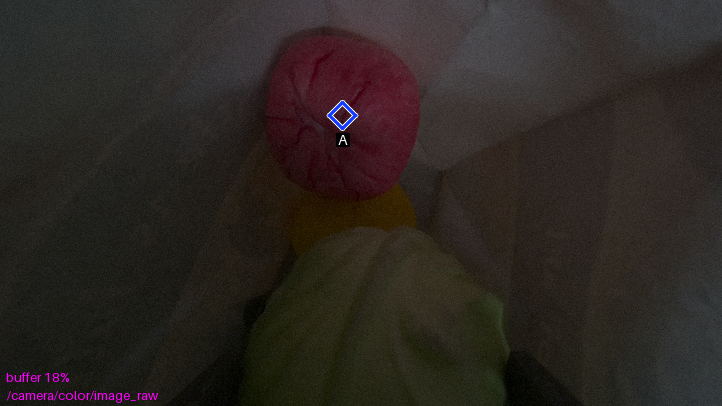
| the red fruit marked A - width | 2.3 in |
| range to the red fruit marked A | 4.1 in |
